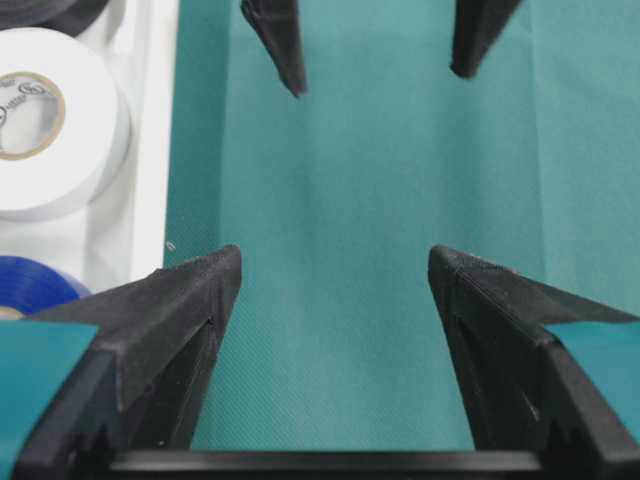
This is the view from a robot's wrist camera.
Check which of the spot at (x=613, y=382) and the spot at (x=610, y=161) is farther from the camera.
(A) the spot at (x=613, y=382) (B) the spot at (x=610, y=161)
(B) the spot at (x=610, y=161)
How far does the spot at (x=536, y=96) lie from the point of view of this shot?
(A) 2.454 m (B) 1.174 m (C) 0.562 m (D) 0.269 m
(D) 0.269 m
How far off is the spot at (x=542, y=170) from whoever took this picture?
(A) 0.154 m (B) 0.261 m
(B) 0.261 m
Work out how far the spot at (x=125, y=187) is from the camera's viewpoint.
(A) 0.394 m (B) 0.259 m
(B) 0.259 m
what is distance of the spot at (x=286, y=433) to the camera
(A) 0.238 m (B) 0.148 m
(A) 0.238 m
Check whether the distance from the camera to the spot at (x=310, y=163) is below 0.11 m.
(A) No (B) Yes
(A) No
